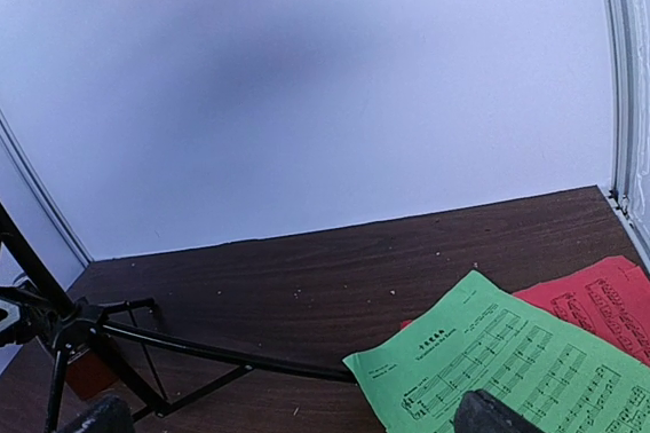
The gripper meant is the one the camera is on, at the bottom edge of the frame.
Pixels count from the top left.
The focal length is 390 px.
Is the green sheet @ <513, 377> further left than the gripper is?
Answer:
No.
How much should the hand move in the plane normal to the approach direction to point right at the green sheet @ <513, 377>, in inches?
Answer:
Right: 8.2 inches and down: 6.8 inches.
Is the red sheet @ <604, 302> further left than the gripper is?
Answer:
No.
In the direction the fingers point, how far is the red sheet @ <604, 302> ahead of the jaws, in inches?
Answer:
7.4 inches.
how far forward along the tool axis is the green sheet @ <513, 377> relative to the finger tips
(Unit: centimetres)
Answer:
15.4 centimetres.
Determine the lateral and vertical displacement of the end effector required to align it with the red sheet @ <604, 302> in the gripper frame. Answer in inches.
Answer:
Right: 13.2 inches and down: 4.9 inches.
